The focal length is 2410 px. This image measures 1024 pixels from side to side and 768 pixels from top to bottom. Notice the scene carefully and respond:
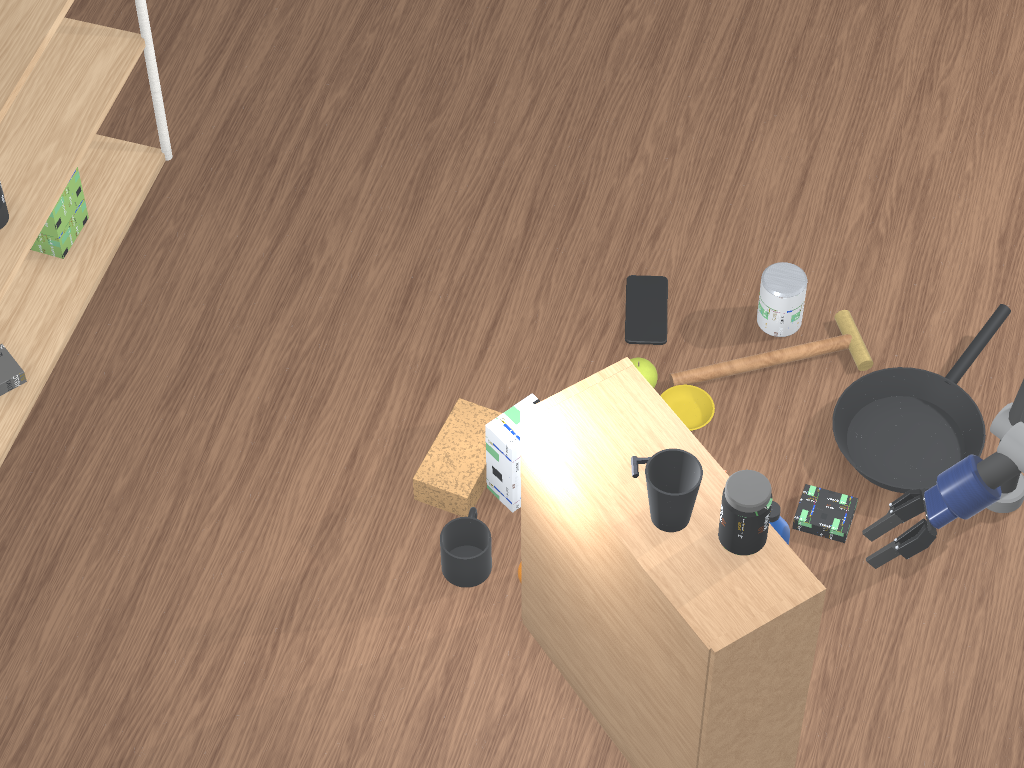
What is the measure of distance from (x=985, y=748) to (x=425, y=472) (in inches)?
36.92

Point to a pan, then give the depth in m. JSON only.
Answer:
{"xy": [912, 420], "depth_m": 3.849}

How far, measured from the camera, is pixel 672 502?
3037 millimetres

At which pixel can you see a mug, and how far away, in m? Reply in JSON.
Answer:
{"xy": [466, 551], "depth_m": 3.701}

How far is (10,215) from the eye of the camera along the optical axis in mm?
3743

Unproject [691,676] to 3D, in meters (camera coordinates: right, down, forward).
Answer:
(0.230, 0.375, 3.095)

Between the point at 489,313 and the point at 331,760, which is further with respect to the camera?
the point at 489,313

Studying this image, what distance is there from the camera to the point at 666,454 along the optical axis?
306.8cm

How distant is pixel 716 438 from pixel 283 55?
113.7 cm

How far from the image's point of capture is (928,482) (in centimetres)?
377.5

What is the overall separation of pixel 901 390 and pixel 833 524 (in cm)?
30.1

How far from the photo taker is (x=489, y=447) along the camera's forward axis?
12.079ft

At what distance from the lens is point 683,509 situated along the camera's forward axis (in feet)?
10.03

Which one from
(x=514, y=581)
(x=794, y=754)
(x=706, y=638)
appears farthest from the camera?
(x=514, y=581)

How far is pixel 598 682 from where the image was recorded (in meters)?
3.44

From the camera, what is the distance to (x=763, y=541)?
3072 mm

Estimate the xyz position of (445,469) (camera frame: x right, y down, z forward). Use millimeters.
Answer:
(-103, 132, 3731)

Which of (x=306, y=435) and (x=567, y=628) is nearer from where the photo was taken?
(x=567, y=628)

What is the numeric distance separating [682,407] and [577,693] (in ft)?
1.82
